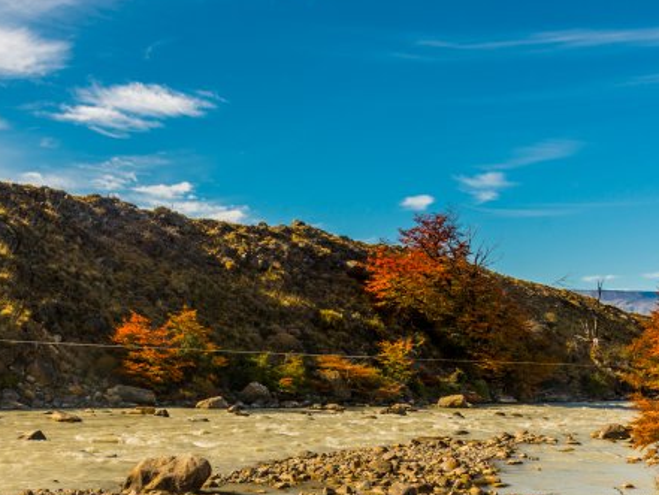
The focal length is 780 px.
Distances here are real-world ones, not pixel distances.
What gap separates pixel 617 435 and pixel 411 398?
16.0 meters

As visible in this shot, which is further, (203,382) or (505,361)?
(505,361)

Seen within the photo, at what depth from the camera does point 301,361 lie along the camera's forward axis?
131ft

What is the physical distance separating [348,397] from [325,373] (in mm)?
1880

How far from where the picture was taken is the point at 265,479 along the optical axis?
1692 centimetres

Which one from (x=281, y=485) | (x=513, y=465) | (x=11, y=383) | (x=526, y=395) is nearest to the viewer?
(x=281, y=485)

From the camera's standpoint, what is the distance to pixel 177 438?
23.3m

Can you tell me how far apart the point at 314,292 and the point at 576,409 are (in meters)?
21.2

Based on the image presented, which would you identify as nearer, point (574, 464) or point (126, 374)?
point (574, 464)

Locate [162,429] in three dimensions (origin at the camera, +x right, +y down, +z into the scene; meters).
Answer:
(-5.58, 6.10, 25.29)

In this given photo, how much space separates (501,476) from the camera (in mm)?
18356

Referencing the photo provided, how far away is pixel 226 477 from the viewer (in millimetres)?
16902

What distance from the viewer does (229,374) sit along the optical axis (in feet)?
126

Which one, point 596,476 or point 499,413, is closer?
point 596,476

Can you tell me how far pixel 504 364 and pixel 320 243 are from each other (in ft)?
70.6

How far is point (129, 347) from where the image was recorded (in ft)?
120

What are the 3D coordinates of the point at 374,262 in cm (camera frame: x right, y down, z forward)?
(331, 130, 5986)

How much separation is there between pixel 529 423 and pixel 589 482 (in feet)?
47.9

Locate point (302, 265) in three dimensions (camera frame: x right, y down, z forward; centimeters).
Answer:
(-212, 151, 5957)

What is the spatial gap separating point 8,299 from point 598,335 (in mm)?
48215

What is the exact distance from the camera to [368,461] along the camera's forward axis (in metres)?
19.7

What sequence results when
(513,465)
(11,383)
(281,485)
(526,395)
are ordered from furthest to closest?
(526,395) → (11,383) → (513,465) → (281,485)

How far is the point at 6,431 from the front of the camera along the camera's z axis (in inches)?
902
